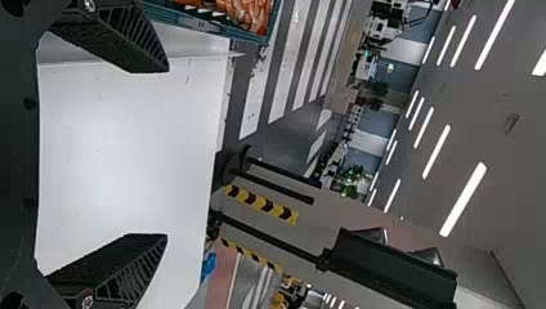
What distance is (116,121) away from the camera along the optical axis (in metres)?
0.419

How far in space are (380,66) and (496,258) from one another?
1313.3 centimetres

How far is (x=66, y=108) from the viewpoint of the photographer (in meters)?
0.342

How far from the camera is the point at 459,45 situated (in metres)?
7.373

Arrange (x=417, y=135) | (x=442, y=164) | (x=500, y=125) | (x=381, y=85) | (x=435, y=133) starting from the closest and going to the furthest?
(x=500, y=125) → (x=442, y=164) → (x=435, y=133) → (x=417, y=135) → (x=381, y=85)

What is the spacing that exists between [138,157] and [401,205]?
7.587 meters

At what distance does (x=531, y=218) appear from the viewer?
2.456 meters

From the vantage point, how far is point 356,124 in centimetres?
1499.0

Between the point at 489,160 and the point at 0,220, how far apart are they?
175.52 inches

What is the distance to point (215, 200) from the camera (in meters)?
2.776

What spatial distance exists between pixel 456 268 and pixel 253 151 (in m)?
2.287

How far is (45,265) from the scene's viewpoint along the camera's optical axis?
391mm

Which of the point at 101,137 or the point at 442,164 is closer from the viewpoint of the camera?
the point at 101,137

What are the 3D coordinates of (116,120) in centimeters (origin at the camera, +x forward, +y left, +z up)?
(41.8, 23.6, 4.9)

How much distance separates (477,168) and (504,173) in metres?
0.675

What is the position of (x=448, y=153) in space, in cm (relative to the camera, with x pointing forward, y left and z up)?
(512.3, -324.3, -1.3)

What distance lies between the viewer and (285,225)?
2742 millimetres

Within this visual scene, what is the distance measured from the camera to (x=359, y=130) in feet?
50.225

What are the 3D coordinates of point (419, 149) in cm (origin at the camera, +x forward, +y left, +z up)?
(755.5, -396.7, 8.6)

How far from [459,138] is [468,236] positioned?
2.176 meters

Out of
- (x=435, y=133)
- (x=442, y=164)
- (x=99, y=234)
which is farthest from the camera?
(x=435, y=133)

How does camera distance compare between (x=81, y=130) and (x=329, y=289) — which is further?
(x=329, y=289)

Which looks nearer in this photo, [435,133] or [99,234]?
[99,234]
